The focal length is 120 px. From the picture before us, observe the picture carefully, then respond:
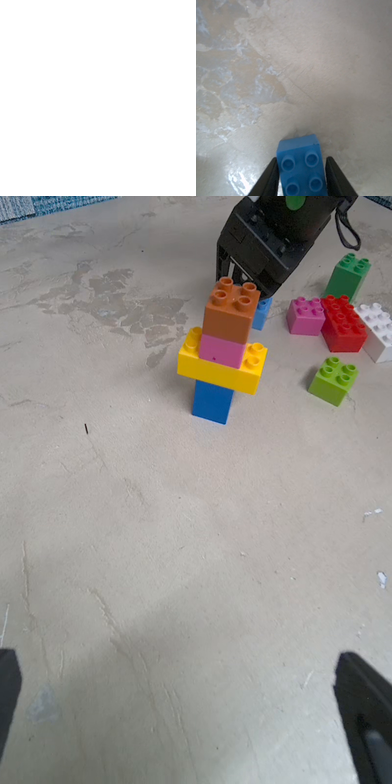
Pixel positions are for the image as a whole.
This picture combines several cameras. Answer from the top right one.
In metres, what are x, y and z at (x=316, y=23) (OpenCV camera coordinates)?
(0.020, -0.060, 0.105)

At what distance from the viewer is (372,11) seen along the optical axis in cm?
10.4

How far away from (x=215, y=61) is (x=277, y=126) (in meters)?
0.072

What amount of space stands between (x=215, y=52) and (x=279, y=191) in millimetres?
122

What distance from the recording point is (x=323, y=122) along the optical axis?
0.351ft

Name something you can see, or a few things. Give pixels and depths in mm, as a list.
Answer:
- light blue brick (300, 171): 83 mm
- tabletop (375, 73): 106 mm

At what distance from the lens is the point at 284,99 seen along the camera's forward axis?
0.349 feet

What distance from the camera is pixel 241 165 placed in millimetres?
108

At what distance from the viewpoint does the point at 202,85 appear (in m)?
0.106

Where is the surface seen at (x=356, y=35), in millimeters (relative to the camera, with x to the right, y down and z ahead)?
(56, -52, 105)

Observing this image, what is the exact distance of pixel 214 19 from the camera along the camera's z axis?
0.105 metres

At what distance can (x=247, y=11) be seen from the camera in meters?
0.105

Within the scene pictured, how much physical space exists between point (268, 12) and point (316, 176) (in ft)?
0.405

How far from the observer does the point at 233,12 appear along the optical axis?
0.105 metres

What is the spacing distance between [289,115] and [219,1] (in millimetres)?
105
